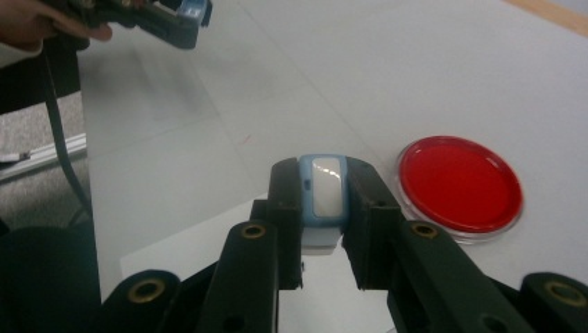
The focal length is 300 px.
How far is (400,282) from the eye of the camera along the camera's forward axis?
7.1 centimetres

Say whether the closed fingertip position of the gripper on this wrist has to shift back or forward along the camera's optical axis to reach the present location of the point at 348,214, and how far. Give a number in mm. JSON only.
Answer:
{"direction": "back", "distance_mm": 25}

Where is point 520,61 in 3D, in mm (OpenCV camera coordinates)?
(227, -104, 298)

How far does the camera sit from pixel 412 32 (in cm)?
33.7

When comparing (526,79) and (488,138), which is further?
(526,79)

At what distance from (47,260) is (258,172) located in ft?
0.68

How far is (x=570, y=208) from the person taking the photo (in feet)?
0.65

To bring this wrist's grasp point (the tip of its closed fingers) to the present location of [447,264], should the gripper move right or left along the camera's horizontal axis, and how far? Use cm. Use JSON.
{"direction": "right", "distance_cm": 2.2}

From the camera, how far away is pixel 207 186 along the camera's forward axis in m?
0.21

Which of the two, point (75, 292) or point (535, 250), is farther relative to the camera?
point (75, 292)

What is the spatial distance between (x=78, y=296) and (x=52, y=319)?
2.1cm

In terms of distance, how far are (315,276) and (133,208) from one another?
131mm

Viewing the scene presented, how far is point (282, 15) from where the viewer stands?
0.36 metres

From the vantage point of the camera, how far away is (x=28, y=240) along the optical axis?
271 millimetres

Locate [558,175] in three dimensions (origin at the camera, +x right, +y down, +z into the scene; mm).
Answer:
(189, 7, 213)

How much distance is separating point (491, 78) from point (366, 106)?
0.422ft

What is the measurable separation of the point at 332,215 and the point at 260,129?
0.17 m

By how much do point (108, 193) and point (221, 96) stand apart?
0.404 feet

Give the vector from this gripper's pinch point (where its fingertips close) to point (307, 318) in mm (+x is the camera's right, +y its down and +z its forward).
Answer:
(-1, 75, 48)

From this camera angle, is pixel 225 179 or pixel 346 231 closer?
pixel 346 231

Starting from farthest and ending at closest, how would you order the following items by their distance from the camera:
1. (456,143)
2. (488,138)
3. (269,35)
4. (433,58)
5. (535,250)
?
(269,35) → (433,58) → (488,138) → (456,143) → (535,250)

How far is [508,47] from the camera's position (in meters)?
0.31

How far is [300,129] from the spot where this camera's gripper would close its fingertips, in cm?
14.0

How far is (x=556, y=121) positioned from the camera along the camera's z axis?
246mm

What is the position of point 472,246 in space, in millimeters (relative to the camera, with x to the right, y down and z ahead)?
(109, 49, 183)

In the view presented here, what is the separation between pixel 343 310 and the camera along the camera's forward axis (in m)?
0.16

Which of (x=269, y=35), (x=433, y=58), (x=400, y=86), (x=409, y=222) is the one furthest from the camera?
(x=269, y=35)
